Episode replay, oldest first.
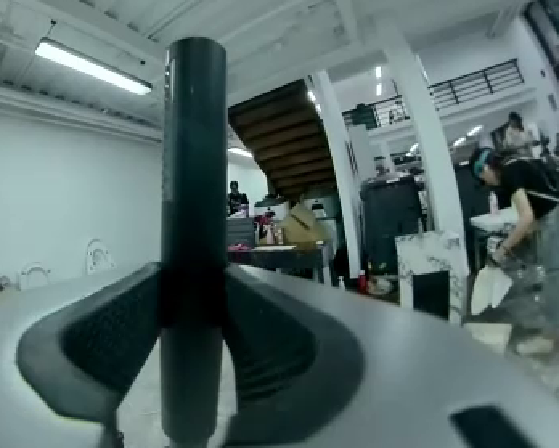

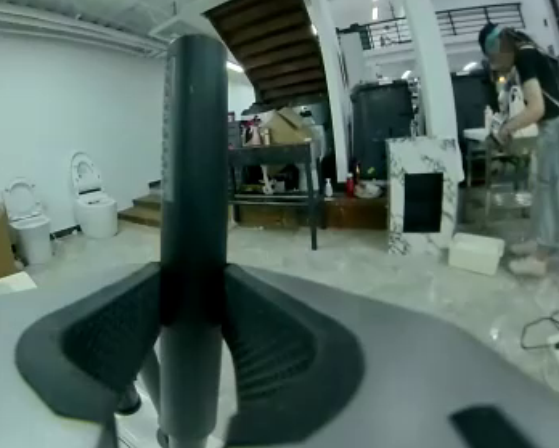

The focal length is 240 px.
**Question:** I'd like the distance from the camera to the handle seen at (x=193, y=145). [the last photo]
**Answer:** 0.3 feet

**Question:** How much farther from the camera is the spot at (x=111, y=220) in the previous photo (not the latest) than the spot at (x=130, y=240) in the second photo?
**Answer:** 1.5 feet

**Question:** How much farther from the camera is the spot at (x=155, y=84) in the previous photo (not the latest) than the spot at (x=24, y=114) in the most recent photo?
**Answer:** 2.8 feet

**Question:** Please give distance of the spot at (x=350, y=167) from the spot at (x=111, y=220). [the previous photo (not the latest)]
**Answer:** 10.7 feet

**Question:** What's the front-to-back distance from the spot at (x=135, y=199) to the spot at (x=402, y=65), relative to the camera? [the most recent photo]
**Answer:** 10.5 feet

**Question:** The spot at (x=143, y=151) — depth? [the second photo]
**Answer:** 9.9 feet

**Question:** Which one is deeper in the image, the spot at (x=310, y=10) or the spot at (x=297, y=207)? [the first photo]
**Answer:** the spot at (x=297, y=207)

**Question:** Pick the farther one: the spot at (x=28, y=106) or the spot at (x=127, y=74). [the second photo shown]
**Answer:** the spot at (x=127, y=74)

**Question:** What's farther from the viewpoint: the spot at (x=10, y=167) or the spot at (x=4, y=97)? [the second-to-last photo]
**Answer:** the spot at (x=10, y=167)

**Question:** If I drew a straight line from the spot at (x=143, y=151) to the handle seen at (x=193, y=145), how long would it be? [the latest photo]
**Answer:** 11.9 feet

